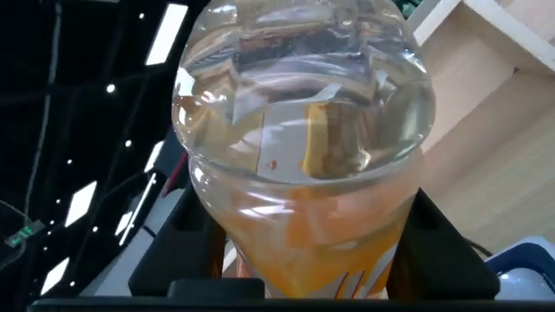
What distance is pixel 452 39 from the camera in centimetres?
42.3

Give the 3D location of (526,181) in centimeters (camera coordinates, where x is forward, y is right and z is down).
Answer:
(31.6, 27.8, 3.0)

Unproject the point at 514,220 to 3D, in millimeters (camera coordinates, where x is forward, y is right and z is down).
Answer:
(301, 252, 70)

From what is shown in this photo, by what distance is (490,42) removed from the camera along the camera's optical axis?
1.308 ft

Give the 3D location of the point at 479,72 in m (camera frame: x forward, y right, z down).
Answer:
(0.439, 0.314, -0.127)

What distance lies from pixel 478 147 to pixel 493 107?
0.258 feet

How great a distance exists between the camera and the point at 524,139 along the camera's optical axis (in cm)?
35.9

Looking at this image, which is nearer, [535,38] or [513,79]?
[535,38]

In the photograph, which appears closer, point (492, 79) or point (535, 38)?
point (535, 38)

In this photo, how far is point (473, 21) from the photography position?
1.201 feet

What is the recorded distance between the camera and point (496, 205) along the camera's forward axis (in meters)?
0.33

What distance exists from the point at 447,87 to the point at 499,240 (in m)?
0.26

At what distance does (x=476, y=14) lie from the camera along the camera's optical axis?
1.107ft

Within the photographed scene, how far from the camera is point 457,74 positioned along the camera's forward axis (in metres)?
0.45

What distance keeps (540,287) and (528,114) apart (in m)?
0.30

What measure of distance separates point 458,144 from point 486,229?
0.20 metres

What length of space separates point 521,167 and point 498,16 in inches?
7.03

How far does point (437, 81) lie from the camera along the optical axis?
0.46m

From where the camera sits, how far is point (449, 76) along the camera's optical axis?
0.45m

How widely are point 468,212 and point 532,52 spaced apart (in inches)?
8.20
